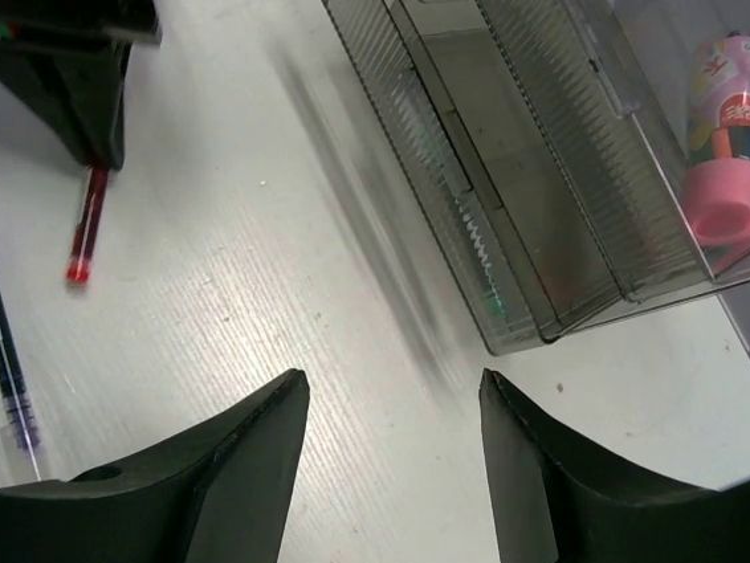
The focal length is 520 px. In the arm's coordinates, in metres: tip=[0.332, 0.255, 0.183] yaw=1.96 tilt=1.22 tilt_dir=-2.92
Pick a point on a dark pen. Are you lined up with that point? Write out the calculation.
Dark pen: pixel (11, 378)
Going straight down, the gripper lands at: (280, 430)
Offset right in the image ≈ -0.130 m
Offset up in the image ≈ 0.018 m
Image right, in the arm's axes = (cos(yaw), sin(yaw)) = (cos(1.96), sin(1.96)) = (-0.379, 0.925)
Image up, in the arm's axes = (-sin(yaw), cos(yaw)) = (-0.925, -0.379)
Move = offset right × image right + offset up × image up = -0.130 × (-0.379, 0.925) + 0.018 × (-0.925, -0.379) = (0.033, -0.127) m
Goal = tip + move = (0.332, 0.255) + (0.033, -0.127) = (0.365, 0.128) m
Distance to move = √(0.033² + (-0.127)²) = 0.131 m
Lined up (within 0.02 m)? 0.131 ≥ 0.02, so no
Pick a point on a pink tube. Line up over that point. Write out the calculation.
Pink tube: pixel (725, 145)
Going straight down, the gripper lands at: (280, 430)
Offset right in the image ≈ 0.205 m
Offset up in the image ≈ 0.156 m
Image right, in the arm's axes = (cos(yaw), sin(yaw)) = (cos(1.96), sin(1.96)) = (-0.379, 0.925)
Image up, in the arm's axes = (-sin(yaw), cos(yaw)) = (-0.925, -0.379)
Move = offset right × image right + offset up × image up = 0.205 × (-0.379, 0.925) + 0.156 × (-0.925, -0.379) = (-0.222, 0.131) m
Goal = tip + move = (0.332, 0.255) + (-0.222, 0.131) = (0.110, 0.386) m
Distance to move = √((-0.222)² + 0.131²) = 0.258 m
Lined up already (within 0.02 m)? 0.258 ≥ 0.02, so no
